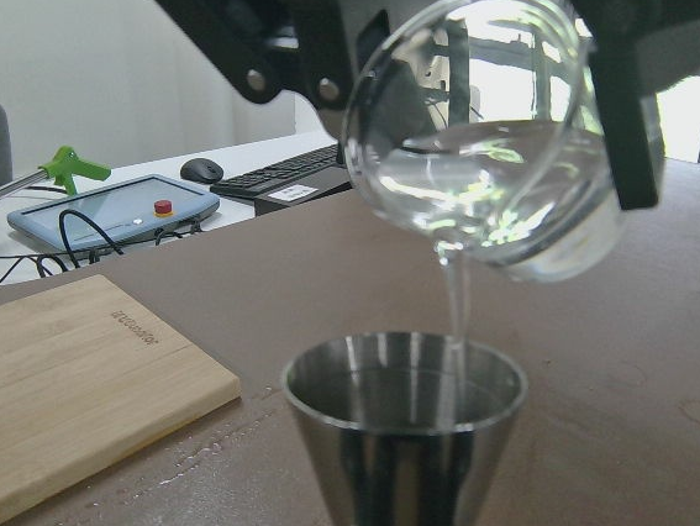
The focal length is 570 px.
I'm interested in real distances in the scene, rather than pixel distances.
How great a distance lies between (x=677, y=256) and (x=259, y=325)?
49.8 centimetres

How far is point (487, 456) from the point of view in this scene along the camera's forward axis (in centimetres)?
9.8

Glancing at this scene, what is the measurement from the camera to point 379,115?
129mm

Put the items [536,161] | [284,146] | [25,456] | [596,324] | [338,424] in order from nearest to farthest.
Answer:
[338,424]
[536,161]
[25,456]
[596,324]
[284,146]

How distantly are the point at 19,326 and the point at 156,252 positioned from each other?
0.664ft

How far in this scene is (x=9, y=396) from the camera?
40.0 centimetres

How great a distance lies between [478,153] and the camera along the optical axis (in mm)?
125

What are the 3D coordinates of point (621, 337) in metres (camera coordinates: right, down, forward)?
(0.243, 0.067, 0.514)

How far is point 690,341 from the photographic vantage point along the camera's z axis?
511 mm

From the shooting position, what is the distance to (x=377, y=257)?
66.3cm

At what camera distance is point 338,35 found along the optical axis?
0.126 metres

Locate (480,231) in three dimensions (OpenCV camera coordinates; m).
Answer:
(0.029, -0.007, 0.125)

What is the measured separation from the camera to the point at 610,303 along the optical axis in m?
0.573

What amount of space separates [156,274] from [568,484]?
44.7cm

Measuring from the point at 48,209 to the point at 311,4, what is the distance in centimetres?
101.6

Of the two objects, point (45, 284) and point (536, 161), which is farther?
point (45, 284)

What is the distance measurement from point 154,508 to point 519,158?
31.2 centimetres

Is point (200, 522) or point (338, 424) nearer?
point (338, 424)

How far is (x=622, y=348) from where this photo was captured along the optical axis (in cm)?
49.7

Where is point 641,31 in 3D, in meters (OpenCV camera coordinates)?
(0.055, -0.043, 0.107)

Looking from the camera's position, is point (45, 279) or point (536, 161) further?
point (45, 279)

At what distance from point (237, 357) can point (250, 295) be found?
10.8 cm

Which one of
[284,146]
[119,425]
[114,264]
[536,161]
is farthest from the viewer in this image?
[284,146]
